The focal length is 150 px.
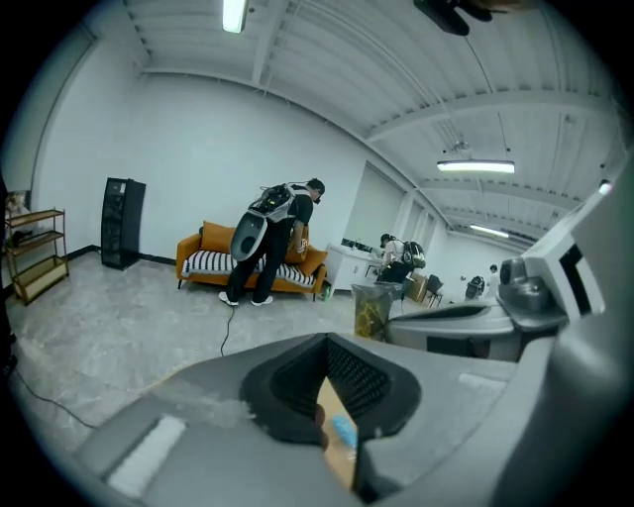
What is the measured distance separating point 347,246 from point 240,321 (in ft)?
7.459

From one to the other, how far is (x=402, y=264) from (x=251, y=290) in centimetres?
210.3

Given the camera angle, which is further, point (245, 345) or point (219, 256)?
point (219, 256)

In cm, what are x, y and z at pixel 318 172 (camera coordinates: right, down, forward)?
(-6.6, -133.3, 209.8)

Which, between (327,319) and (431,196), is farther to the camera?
(431,196)

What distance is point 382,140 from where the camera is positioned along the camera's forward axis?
2.103m

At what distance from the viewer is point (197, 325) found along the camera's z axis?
0.957 meters

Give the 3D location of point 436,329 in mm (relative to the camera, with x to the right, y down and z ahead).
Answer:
(80, 49, 85)

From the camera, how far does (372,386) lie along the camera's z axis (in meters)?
0.069

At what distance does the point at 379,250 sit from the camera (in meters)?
3.330

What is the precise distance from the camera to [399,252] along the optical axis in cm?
205.2

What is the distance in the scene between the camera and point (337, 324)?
1654mm

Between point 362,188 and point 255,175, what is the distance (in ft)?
6.198

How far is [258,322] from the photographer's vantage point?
128.8 centimetres

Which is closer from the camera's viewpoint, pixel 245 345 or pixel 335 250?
pixel 245 345

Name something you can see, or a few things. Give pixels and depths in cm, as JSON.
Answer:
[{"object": "held wrapper", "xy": [374, 309], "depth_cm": 13.1}]

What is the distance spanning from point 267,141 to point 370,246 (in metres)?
2.720

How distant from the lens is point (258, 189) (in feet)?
5.979
